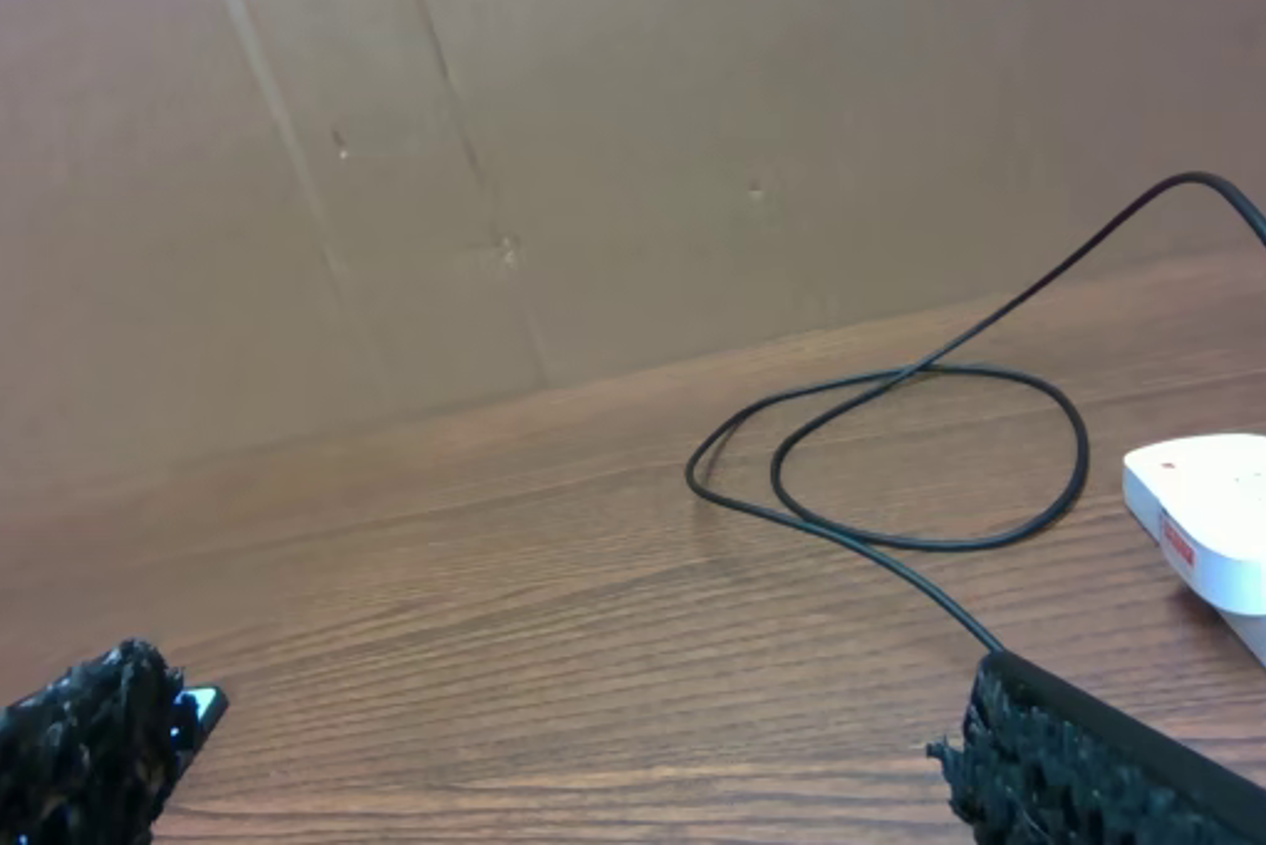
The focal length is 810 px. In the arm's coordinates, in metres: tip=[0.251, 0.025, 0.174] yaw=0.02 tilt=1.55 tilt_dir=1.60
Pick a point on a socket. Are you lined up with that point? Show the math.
Socket: pixel (1247, 536)
Spot straight below the gripper: below the image
Gap right in the image: about 0.182 m
Gap up in the image: about 0.140 m
Image right, in the arm's axes = (cos(yaw), sin(yaw)) = (cos(0.02), sin(0.02)) = (1.000, 0.020)
Image up, in the arm's axes = (-sin(yaw), cos(yaw)) = (-0.020, 1.000)
Move = gap right * image right + gap up * image up = 0.182 * (1.000, 0.020) + 0.140 * (-0.020, 1.000) = (0.179, 0.144) m
Target = tip + move = (0.251, 0.025) + (0.179, 0.144) = (0.430, 0.169) m
Length of the move = sqrt(0.179^2 + 0.144^2) = 0.230 m
Lined up (within 0.02 m)? 0.230 >= 0.02, so no
